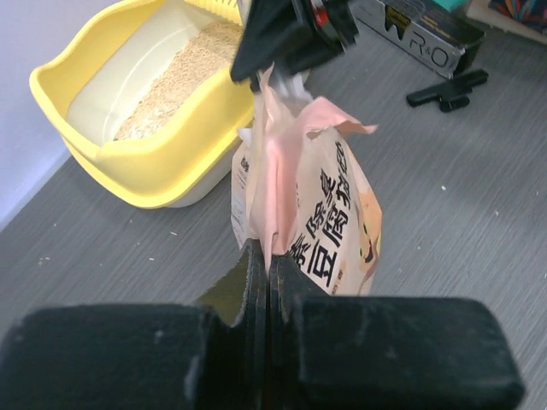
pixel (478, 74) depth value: 0.431 meters
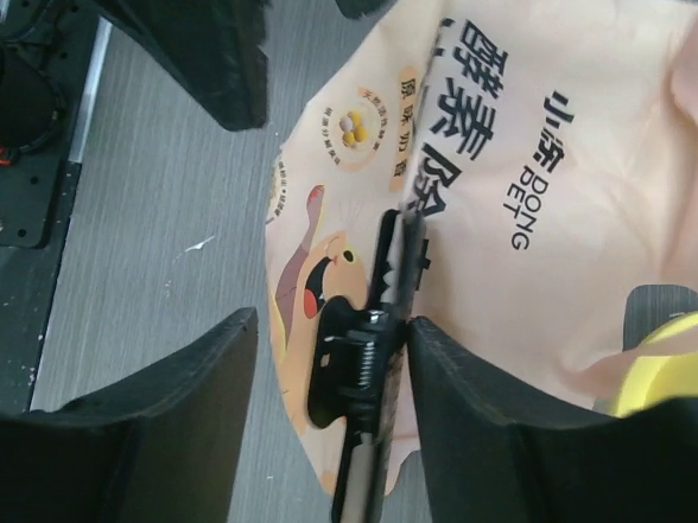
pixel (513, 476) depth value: 0.062 meters
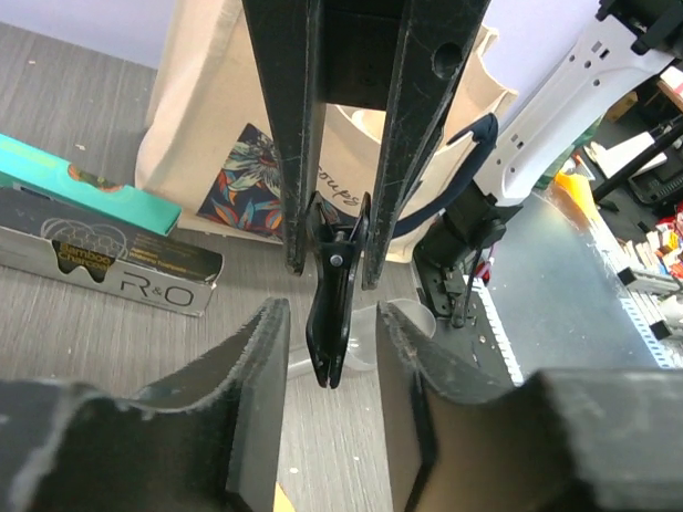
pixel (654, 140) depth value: 3.212 meters
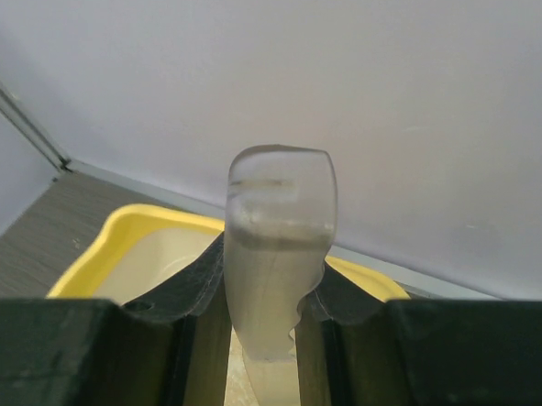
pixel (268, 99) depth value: 0.343 meters
